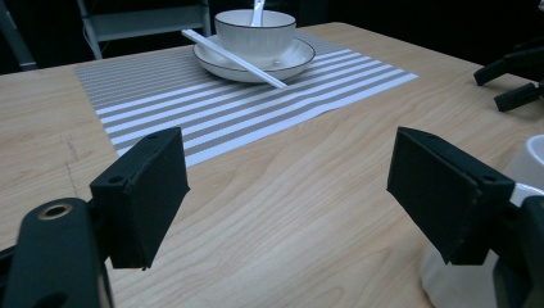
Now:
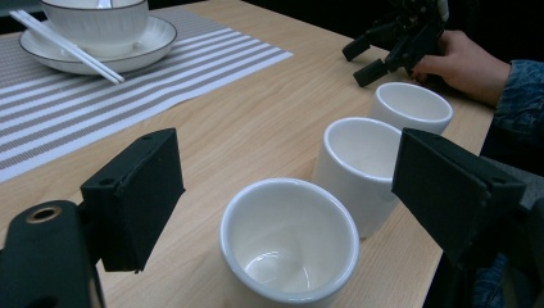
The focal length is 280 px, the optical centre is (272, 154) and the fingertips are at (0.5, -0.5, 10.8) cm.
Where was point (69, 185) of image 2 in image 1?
[252, 171]
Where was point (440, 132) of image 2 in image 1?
out of view
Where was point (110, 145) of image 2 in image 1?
[275, 142]
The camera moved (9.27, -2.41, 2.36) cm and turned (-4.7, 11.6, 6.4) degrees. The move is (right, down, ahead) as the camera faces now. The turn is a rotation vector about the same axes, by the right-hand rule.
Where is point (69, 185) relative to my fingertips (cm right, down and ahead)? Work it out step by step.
Match in image 1: (252, 171)
Lens distortion: small
Without the rotation = (252, 171) rotated by (4.7, -11.6, -6.4) degrees = (194, 154)
Shift in x = 194 - 69 = 125 px
Pixels from centre = 194 - 272 = -78 px
Depth = (focal length · move right - pixels from centre · move ahead) / shift = (280 · 9.27 - (-78) · 2.36) / 125 = (2595.6 - (-184.08)) / 125 = 2779.68 / 125 = 22.2 cm
Right of the camera ≈ -16.3 cm
Down from the camera ≈ 2.5 cm
Offset = (right, down, depth) - fingertips = (-16.3, 2.5, 22.2) - (0.5, -0.5, 10.8) = (-16.8, 3.0, 11.4) cm
Would the fingertips close on that exact spot? no
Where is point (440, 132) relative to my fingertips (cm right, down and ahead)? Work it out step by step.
Match in image 1: out of view, so can't triangulate
Depth by eye ≈ 22.2 cm
Right of the camera ≈ 13.5 cm
Down from the camera ≈ -1.7 cm
Offset = (right, down, depth) - fingertips = (13.5, -1.7, 22.2) - (0.5, -0.5, 10.8) = (13.0, -1.2, 11.4) cm
Would the fingertips close on that exact spot? no
